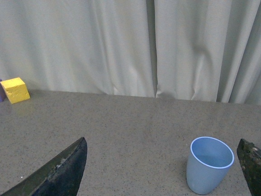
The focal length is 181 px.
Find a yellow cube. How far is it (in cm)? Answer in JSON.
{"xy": [15, 90], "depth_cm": 59.5}
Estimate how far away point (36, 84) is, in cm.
68.8
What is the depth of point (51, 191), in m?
0.066
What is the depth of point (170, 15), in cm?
52.8
